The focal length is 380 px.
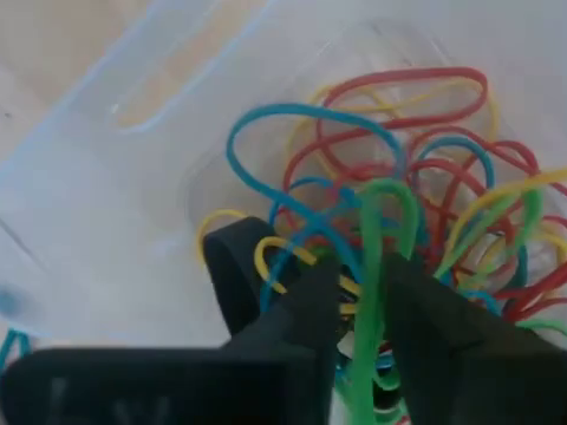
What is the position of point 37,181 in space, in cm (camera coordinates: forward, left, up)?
(16.5, 10.1, 1.3)

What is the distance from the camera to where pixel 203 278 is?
0.163 meters

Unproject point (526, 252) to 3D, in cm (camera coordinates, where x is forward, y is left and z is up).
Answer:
(13.8, -9.2, -1.5)

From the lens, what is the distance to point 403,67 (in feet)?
0.460

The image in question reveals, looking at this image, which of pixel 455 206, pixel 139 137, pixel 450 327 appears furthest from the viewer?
pixel 139 137

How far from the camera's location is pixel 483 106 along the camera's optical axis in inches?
5.45

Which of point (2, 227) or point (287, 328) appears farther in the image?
point (2, 227)

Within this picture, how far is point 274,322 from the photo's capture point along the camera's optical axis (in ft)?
0.218

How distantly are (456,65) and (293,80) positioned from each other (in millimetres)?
62

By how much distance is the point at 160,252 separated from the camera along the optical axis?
163mm

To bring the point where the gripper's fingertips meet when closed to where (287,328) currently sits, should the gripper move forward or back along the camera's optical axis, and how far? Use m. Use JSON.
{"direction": "back", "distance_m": 0.044}

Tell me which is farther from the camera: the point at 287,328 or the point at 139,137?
the point at 139,137

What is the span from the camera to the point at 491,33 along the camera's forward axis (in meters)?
0.135

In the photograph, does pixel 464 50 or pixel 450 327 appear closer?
pixel 450 327

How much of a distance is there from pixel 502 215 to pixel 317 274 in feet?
0.257

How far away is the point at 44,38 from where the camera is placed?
15.5cm

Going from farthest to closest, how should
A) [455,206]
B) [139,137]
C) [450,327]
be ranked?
[139,137]
[455,206]
[450,327]

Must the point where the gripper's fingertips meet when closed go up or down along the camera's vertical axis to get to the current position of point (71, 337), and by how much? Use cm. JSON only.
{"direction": "down", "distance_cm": 3.6}

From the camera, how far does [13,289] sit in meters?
0.174

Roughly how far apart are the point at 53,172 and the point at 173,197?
0.165 feet

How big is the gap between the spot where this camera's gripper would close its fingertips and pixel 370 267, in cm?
0.7

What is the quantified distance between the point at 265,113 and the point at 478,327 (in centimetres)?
11.2

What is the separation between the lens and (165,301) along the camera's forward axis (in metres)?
0.167

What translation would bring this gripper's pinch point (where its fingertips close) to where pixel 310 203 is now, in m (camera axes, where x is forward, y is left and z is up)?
(0.041, 0.009, 0.022)

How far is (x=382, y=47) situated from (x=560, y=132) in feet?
0.249

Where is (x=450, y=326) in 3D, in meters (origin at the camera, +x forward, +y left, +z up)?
(0.064, -0.029, -0.020)

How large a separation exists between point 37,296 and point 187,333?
6.7cm
